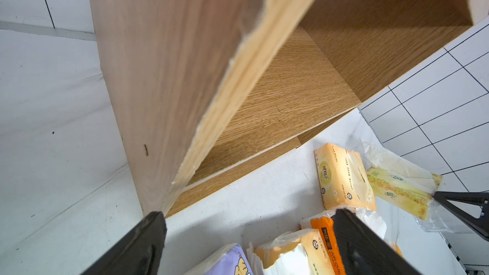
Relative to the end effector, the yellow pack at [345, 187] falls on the right.
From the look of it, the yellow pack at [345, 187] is 13.8 inches from the camera.
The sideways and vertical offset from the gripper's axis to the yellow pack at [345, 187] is 7.6 inches to the right and 7.4 inches down.
